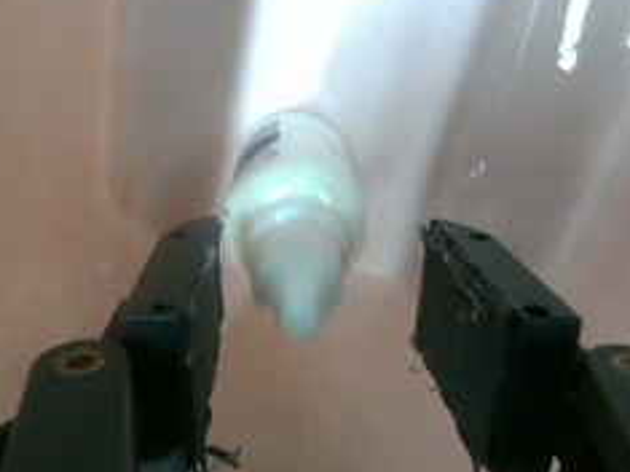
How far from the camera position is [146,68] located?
156 millimetres

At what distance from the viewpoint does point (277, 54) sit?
0.511 feet

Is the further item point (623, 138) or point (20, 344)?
point (20, 344)

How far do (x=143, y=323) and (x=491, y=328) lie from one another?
0.149 ft

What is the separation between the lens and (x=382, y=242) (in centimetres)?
18.2

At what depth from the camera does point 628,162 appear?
172 mm

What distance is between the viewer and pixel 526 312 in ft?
0.25

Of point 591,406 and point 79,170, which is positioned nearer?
point 591,406

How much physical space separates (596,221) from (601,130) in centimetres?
2.8

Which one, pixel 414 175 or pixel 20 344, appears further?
pixel 20 344

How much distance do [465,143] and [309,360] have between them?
0.09m

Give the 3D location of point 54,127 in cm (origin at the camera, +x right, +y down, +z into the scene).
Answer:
(-7.5, -3.1, 16.2)

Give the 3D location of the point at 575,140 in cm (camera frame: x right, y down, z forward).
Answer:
(7.2, -2.7, 16.9)

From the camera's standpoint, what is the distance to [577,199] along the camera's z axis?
0.581ft

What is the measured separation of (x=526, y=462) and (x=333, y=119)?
10.8 cm

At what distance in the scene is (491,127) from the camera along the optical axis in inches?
6.57

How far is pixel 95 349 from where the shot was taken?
7.0 cm
